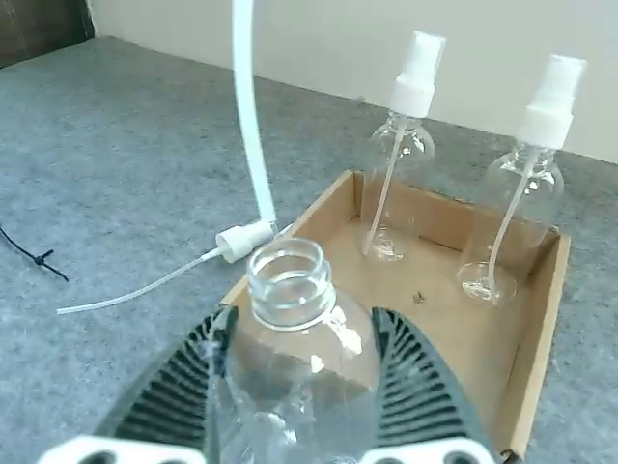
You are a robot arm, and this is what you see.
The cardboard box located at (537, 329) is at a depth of 228 mm.
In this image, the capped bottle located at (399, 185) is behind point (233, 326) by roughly 155 mm.
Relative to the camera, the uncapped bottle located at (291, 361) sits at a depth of 104 mm.
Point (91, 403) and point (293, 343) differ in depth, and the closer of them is point (293, 343).
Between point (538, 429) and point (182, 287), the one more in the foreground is point (538, 429).
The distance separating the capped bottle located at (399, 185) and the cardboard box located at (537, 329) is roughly 109 mm.
